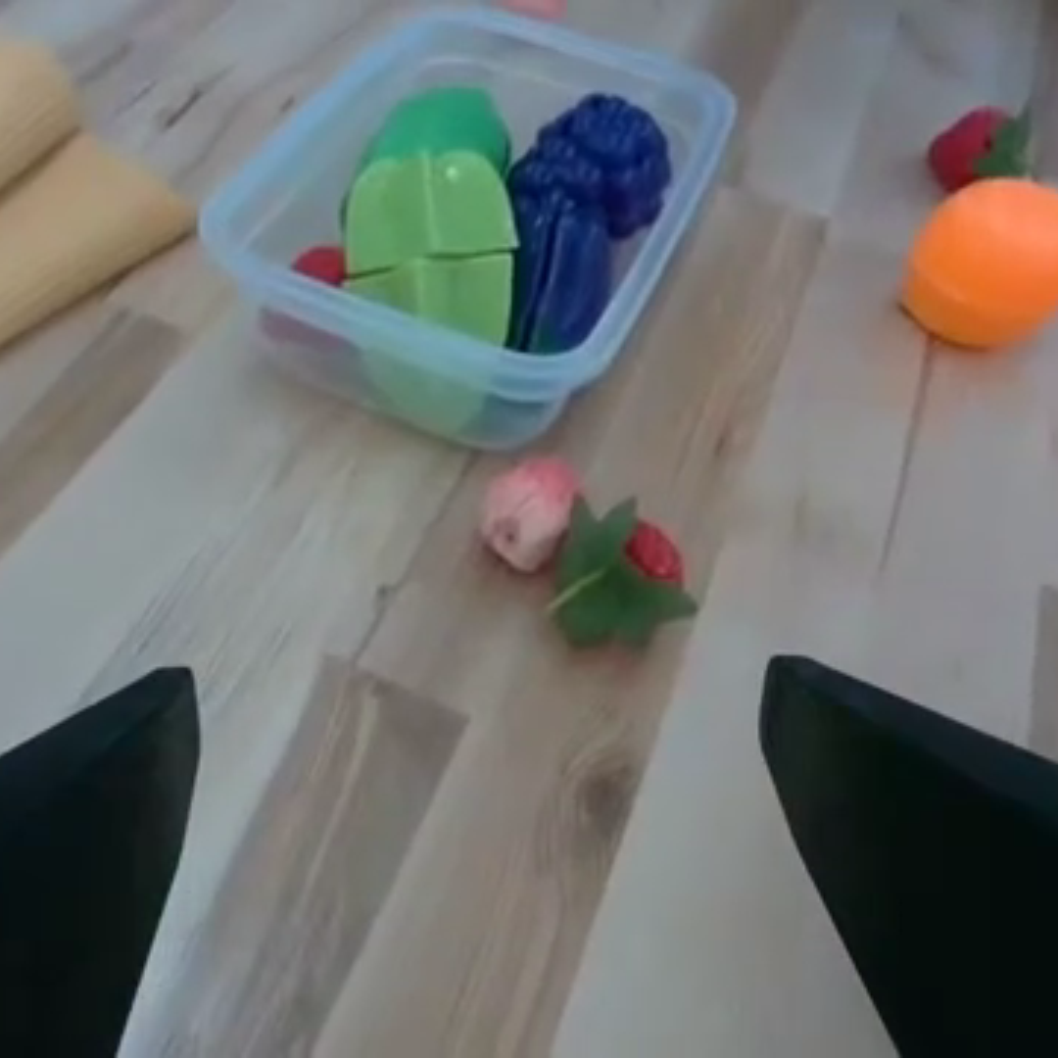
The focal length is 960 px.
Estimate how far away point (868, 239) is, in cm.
36.4
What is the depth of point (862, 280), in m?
0.349
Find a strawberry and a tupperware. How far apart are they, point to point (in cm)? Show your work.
Strawberry: pixel (983, 148), depth ~ 36.7 cm
Tupperware: pixel (474, 392), depth ~ 25.6 cm
Gap in the image plane ~ 23.7 cm
Depth gap = 36.7 - 25.6 = 11.1 cm
Straight-line distance = sqrt(gap in the image plane**2 + depth gap**2) = sqrt(23.7**2 + 11.1**2) = 26.2 cm
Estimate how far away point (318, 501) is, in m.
0.274
